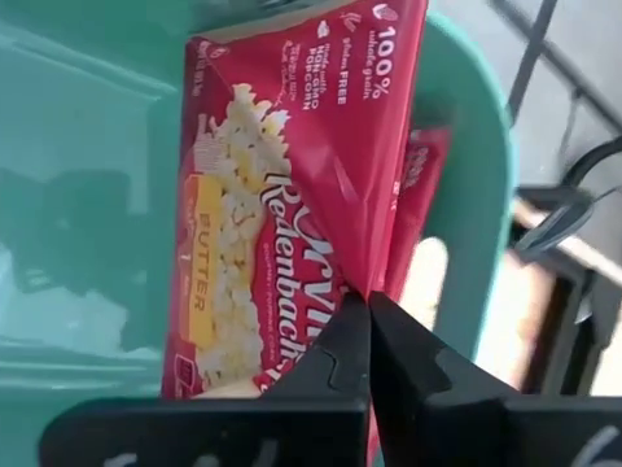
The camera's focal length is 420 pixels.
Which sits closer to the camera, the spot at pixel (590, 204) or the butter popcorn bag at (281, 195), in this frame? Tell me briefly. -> Closer: the butter popcorn bag at (281, 195)
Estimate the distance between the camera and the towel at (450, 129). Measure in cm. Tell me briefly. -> I don't see the towel anywhere in the frame.
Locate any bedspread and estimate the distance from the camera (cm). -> I can't tell, because I don't see any bedspread.
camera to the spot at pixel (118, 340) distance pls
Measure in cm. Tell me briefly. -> That's 20.9 cm.
